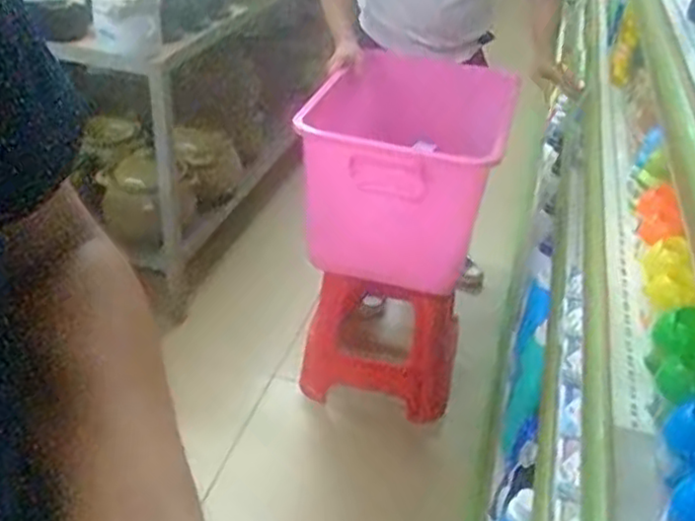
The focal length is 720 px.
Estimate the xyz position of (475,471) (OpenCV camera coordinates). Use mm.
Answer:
(295, 486, 1645)

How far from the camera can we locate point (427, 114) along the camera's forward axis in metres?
1.743

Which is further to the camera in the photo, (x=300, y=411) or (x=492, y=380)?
(x=300, y=411)

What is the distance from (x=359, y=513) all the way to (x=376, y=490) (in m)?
0.066

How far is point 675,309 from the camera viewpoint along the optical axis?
691 mm

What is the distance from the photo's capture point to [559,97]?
2.280 m

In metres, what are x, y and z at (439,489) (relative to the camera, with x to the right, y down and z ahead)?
(0.217, 0.538, 1.677)

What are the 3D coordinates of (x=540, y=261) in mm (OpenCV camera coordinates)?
(485, 4, 1785)

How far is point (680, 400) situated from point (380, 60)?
4.379 feet

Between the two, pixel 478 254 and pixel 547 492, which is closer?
pixel 547 492

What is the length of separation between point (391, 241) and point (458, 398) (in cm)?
54.2

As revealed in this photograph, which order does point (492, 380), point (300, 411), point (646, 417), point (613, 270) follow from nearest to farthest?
point (646, 417), point (613, 270), point (492, 380), point (300, 411)

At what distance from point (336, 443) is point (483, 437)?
39.6 cm

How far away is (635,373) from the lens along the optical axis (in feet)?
2.332

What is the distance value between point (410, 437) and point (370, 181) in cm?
72.5

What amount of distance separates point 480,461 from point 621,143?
83.7 centimetres

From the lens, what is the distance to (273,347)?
1.947 m

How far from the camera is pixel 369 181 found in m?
1.403

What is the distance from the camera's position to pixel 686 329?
2.141ft

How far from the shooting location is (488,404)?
5.636 feet

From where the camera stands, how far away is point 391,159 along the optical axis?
4.461 feet

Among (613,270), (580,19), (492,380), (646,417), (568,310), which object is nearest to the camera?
(646,417)

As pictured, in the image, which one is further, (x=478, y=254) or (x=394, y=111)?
(x=478, y=254)
